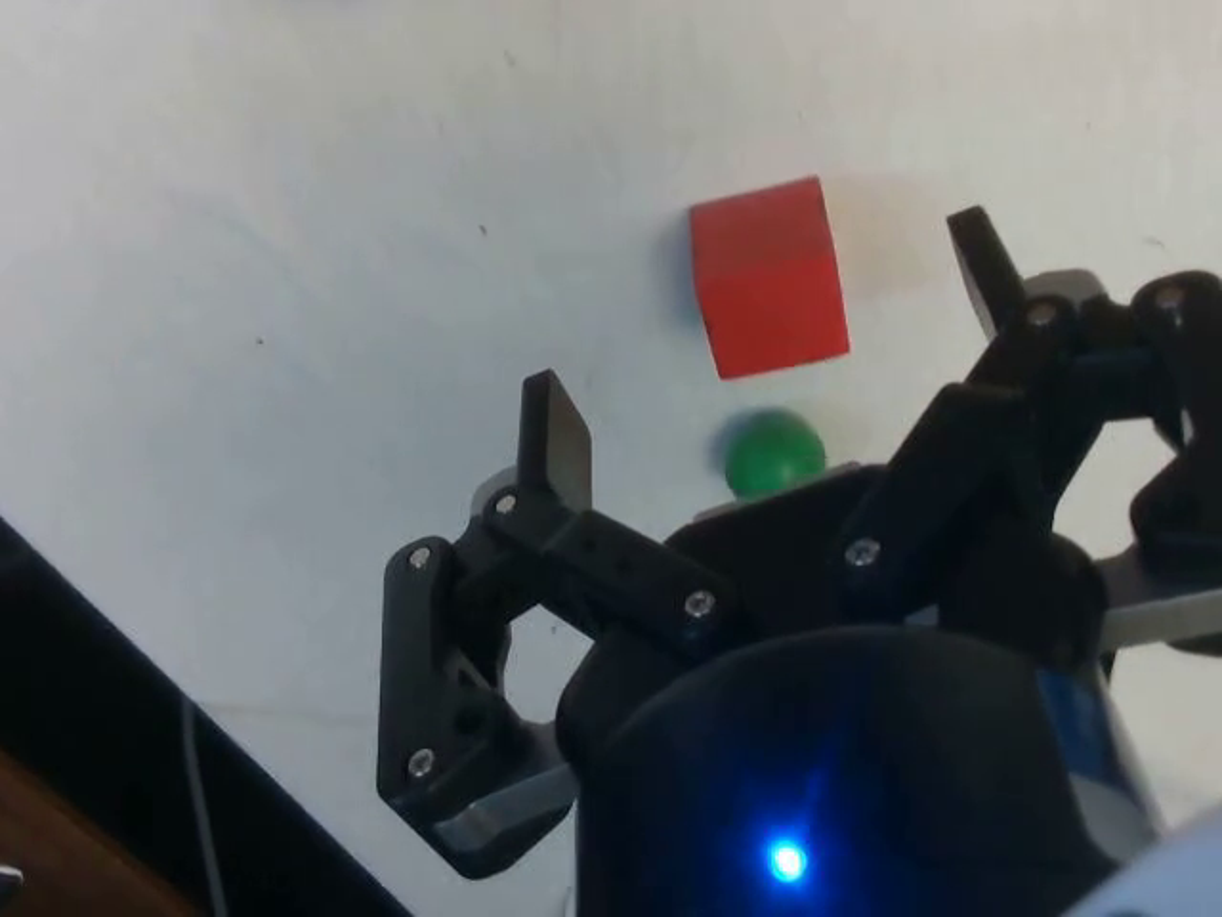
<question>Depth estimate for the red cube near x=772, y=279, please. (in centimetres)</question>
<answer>I'd say 40.2 centimetres.</answer>
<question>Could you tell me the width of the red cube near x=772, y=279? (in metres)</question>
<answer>My estimate is 0.049 metres.</answer>
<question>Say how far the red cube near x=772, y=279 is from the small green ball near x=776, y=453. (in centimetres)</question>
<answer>approx 10.3 centimetres</answer>
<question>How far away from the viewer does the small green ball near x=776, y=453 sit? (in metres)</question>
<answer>Depth: 0.487 metres.</answer>
